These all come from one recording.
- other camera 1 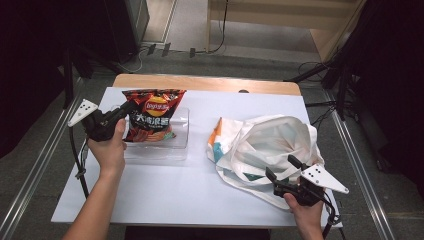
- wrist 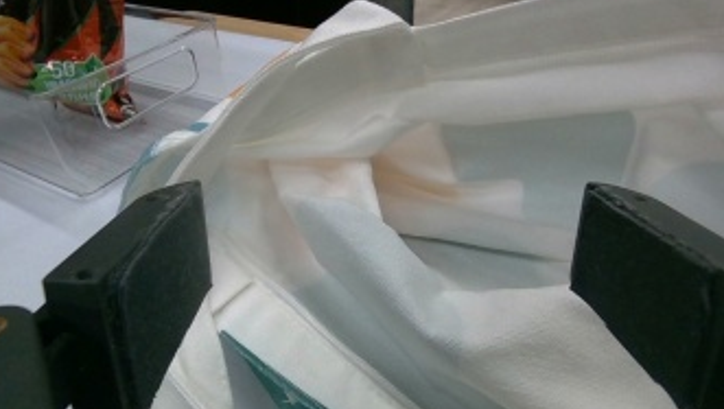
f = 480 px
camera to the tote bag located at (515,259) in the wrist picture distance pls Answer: 0.252m
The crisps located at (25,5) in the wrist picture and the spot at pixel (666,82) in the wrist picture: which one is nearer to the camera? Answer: The spot at pixel (666,82) in the wrist picture
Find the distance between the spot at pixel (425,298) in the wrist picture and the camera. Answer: 0.166m
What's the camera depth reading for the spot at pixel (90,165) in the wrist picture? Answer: 0.357m
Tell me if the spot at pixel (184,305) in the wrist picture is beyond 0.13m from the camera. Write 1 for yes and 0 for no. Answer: 0
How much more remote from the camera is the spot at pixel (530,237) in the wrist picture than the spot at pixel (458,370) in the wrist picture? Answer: 0.090m
